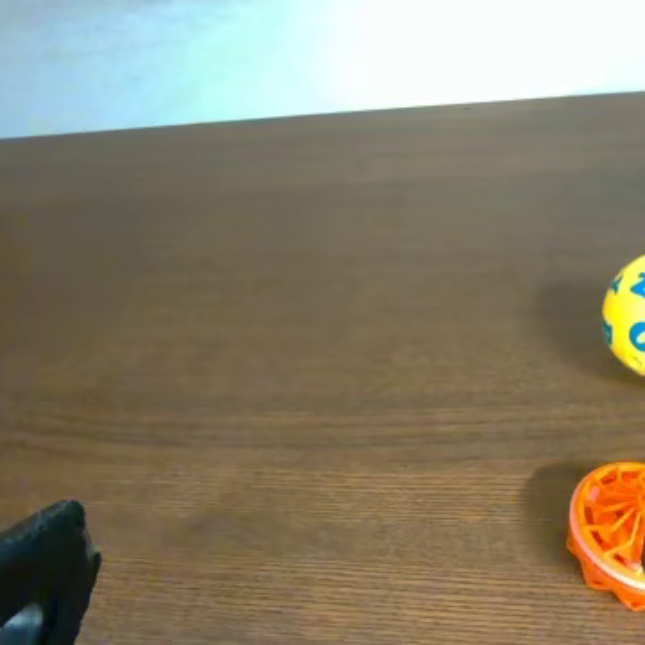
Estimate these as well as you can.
TCP to the orange toy at 620,486 along tool axis (mm): 105
fingertip-to-orange toy at 620,486 lateral offset (mm; use signs: + is right): 96
